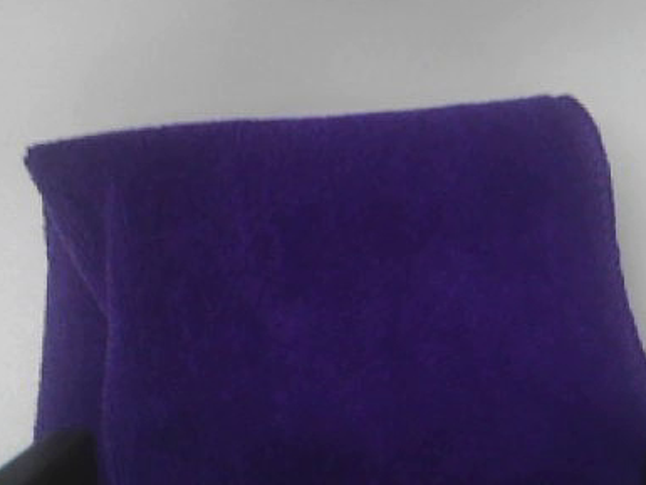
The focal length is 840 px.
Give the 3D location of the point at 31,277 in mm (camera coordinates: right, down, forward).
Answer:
(-65, 8, 191)

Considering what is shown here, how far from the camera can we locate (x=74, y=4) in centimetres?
20.4

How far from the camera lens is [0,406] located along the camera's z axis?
0.186 metres

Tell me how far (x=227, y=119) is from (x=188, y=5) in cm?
3.0

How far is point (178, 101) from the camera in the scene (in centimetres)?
19.8

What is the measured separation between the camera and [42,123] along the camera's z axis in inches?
7.79

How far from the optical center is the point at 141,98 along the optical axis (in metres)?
0.198

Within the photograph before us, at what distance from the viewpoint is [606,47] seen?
0.202 meters

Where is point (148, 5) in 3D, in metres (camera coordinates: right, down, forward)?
(-0.041, -0.056, 0.203)

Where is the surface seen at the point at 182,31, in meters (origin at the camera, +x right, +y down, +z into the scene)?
(-0.033, -0.050, 0.202)

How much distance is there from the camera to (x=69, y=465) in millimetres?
109

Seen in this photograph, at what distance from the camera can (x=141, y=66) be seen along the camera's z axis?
0.656 ft

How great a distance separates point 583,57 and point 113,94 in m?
0.112

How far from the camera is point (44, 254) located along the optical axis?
0.192 m
